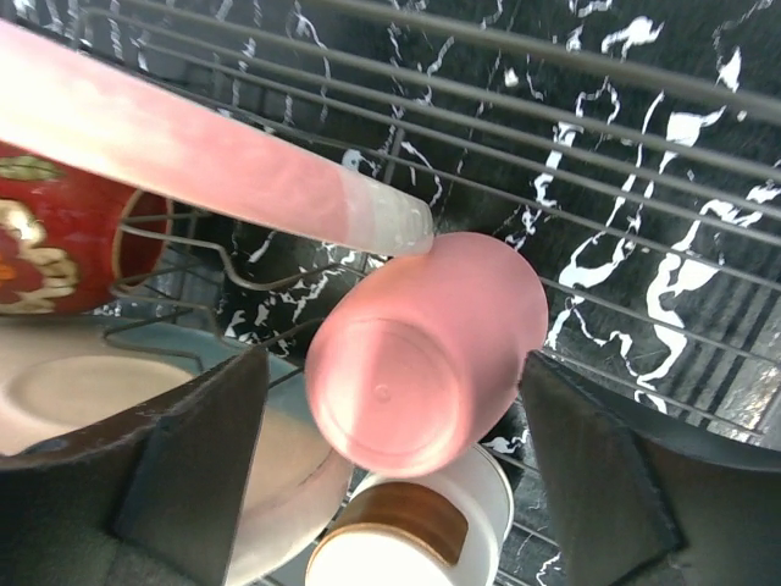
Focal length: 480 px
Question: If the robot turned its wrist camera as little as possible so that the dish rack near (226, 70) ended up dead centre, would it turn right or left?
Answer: left

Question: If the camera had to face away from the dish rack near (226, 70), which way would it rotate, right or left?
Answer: right

